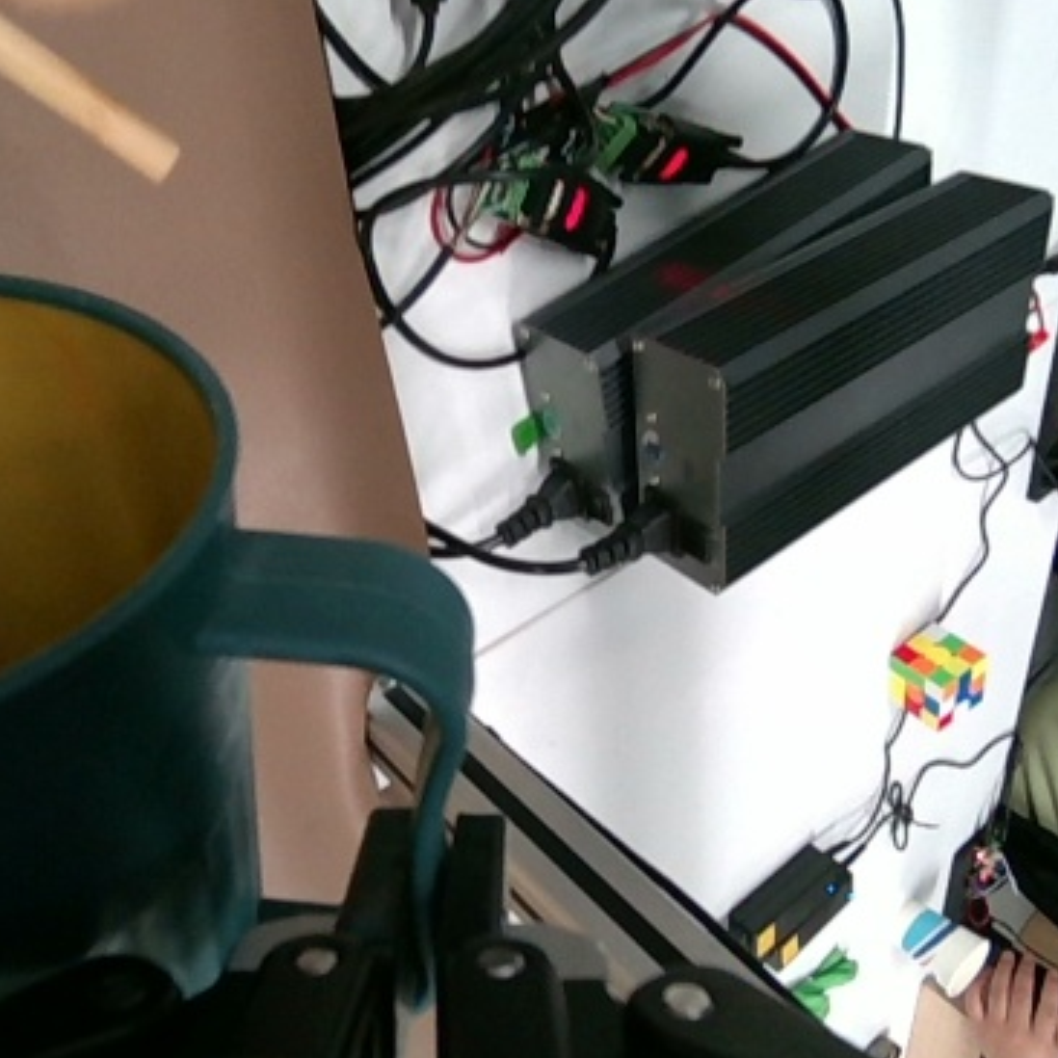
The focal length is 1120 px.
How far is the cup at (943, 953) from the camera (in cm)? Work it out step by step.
Real size ≈ 8.9 cm
Edges: (901, 929), (976, 972)
Size in the image = √((976 − 901)² + (972 − 929)²) = 86 px
Depth = focal length × real size / size in the image = 1120 × 8.9 / 86 = 115.9 cm
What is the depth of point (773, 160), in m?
0.593
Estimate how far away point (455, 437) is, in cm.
54.1
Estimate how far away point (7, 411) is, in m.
0.156
